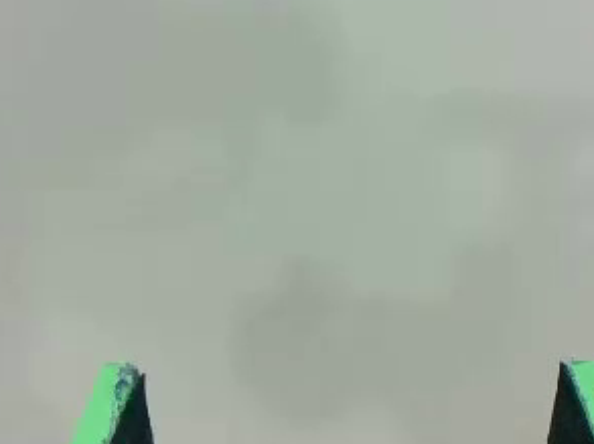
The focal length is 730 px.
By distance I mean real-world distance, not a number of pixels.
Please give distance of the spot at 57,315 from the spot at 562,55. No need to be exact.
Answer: 21 cm
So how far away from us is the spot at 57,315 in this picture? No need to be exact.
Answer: 25 cm
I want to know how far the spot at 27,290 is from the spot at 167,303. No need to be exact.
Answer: 5 cm
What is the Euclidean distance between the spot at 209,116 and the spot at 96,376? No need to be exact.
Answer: 10 cm
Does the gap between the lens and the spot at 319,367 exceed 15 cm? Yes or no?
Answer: yes
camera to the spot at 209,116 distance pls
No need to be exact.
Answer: 26 cm
